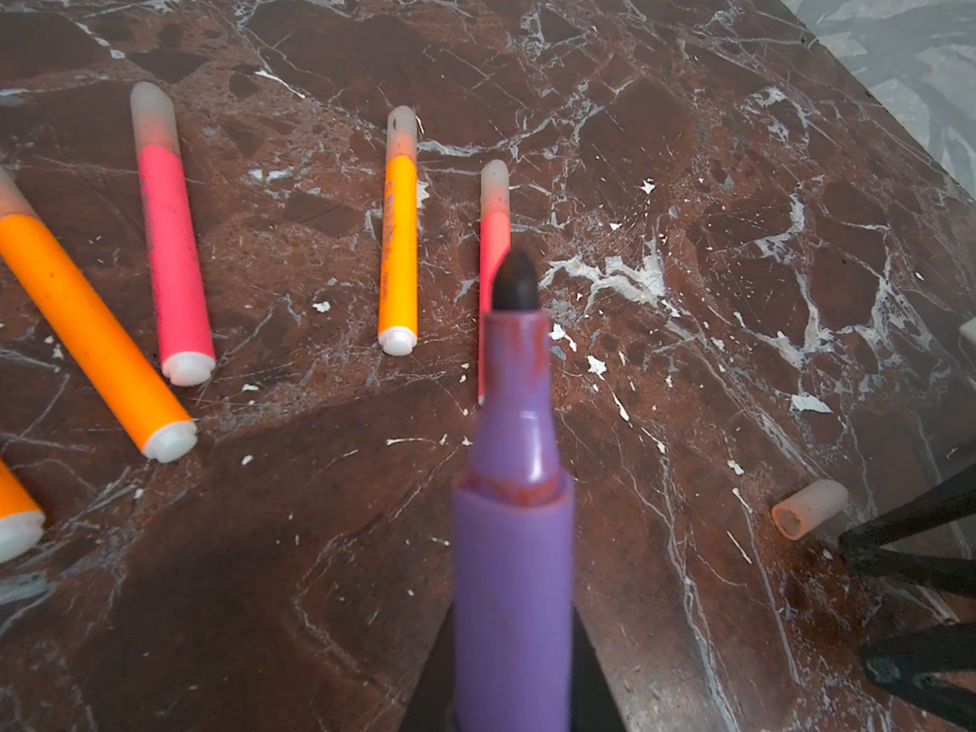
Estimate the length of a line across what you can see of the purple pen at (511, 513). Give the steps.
Physical size ≈ 1.4 cm
Edges: (454, 513), (574, 513)
Apparent size = 574 - 454 = 120 px
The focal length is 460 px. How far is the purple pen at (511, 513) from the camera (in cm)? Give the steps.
Depth = focal length · physical size / apparent size = 460 · 1.4 / 120 = 5.4 cm
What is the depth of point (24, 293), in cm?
16.2
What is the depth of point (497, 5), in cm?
34.7
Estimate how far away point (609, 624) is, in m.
0.175
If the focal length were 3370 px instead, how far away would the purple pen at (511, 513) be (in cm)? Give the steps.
Depth = focal length · physical size / apparent size = 3370 · 1.4 / 120 = 39.3 cm
